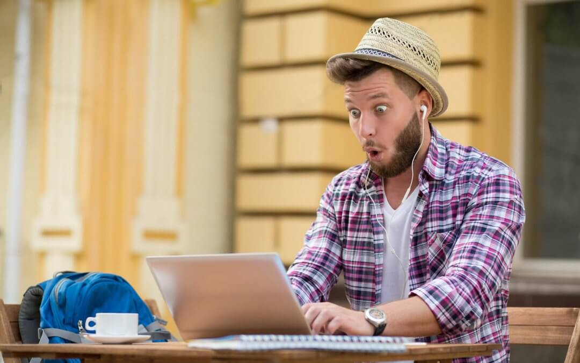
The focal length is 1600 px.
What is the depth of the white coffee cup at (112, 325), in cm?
419.6
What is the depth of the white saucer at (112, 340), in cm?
408.0
